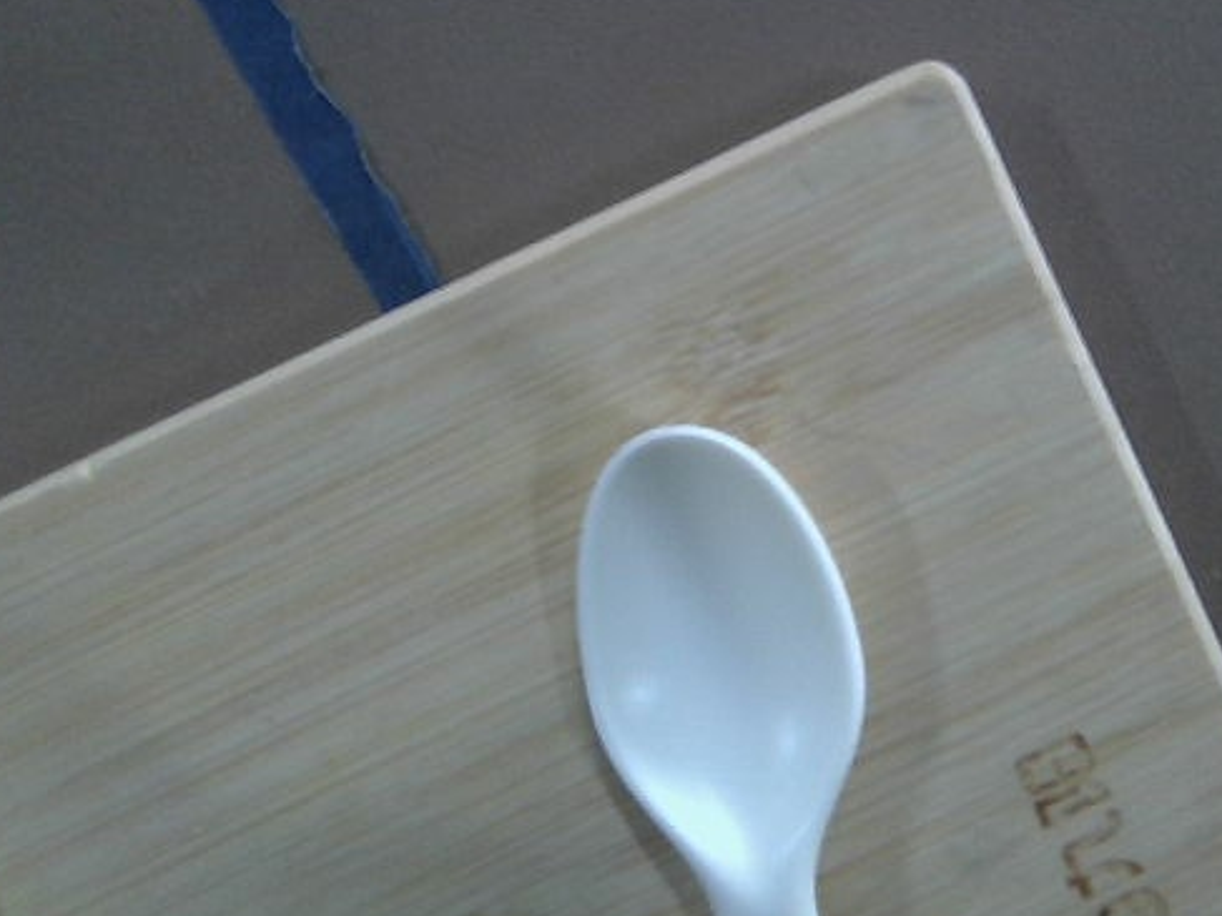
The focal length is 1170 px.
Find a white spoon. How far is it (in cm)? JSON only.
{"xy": [721, 653], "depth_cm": 14.4}
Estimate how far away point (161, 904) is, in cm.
14.7
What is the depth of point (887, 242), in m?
0.146
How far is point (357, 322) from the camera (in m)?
0.160
